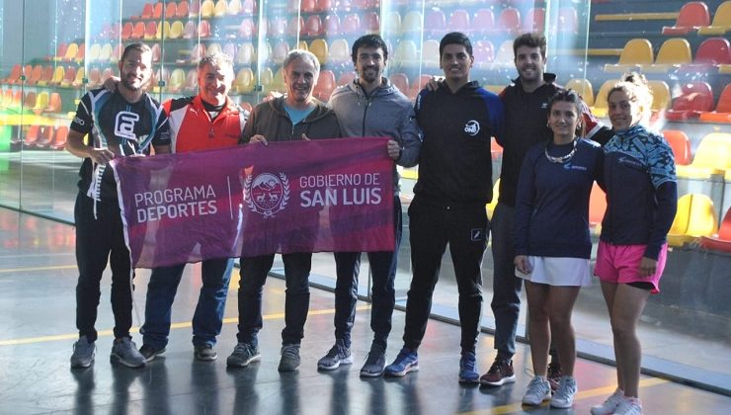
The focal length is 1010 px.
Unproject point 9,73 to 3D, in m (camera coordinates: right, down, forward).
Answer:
(-4.41, -1.66, 12.50)

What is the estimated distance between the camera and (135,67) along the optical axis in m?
4.89

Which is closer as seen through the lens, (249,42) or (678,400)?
(678,400)

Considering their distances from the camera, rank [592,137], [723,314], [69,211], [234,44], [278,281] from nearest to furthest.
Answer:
[592,137]
[723,314]
[278,281]
[234,44]
[69,211]

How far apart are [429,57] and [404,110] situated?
8.74 feet

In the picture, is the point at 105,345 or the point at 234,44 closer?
the point at 105,345

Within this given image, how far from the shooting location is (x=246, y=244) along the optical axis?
16.8 feet

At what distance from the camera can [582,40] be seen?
6230 millimetres

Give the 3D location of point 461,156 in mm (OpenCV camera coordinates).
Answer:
(462, -244, 4844)

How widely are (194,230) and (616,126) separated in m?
2.12

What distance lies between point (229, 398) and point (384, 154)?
4.67 feet

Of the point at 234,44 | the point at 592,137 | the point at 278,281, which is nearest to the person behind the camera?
the point at 592,137

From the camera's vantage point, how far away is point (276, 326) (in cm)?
623

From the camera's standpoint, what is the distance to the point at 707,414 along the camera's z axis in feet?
15.4

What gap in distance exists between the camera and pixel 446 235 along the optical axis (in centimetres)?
496

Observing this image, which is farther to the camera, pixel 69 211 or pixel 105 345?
pixel 69 211

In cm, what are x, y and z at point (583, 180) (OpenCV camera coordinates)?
(97, -12, 447)

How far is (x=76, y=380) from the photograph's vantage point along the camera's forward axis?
482cm

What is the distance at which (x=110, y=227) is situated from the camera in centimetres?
501

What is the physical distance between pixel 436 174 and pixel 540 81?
2.18ft

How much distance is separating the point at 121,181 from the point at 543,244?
2050 mm

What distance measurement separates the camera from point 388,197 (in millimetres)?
5188

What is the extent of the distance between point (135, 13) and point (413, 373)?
7562 millimetres
